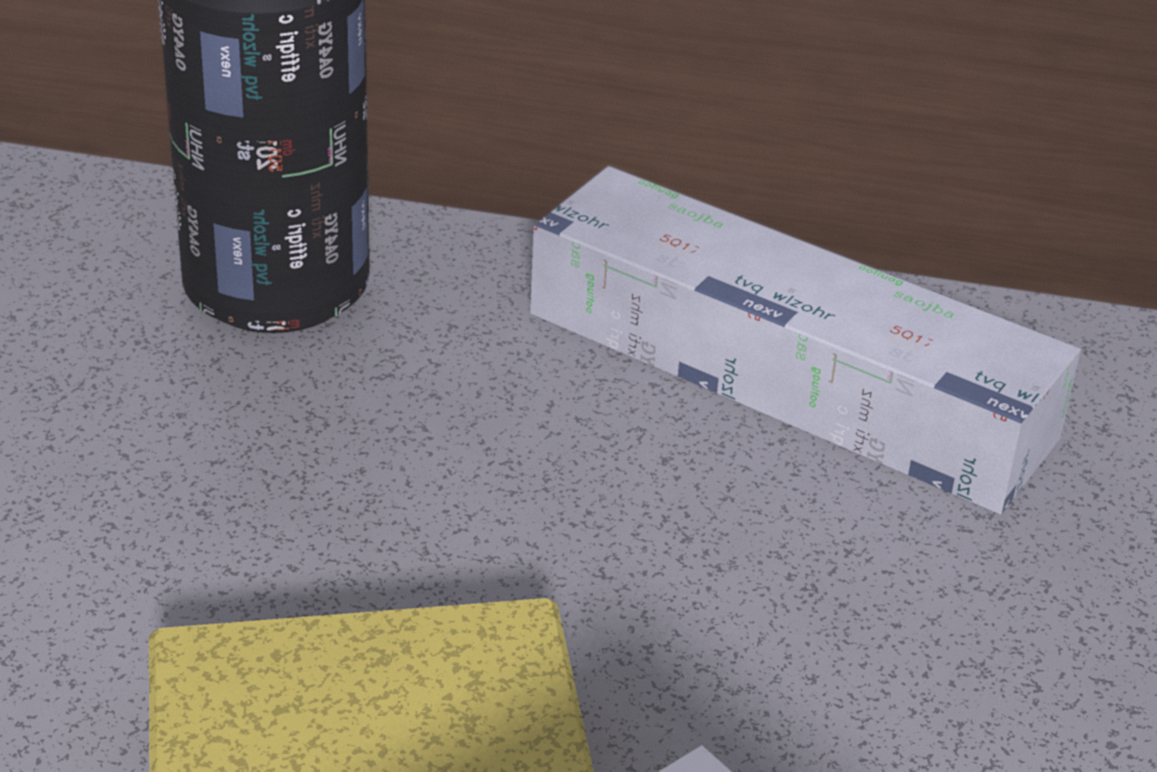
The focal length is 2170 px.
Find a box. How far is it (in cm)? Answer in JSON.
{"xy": [804, 335], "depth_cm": 70.1}
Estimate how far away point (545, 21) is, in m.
2.440
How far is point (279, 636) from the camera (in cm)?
58.8
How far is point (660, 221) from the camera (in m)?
0.748
